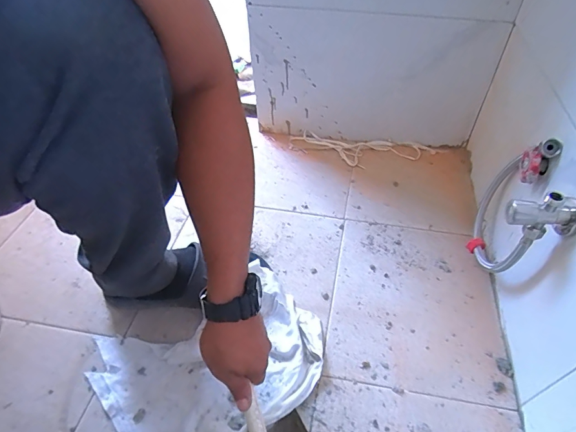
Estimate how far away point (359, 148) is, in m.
0.84
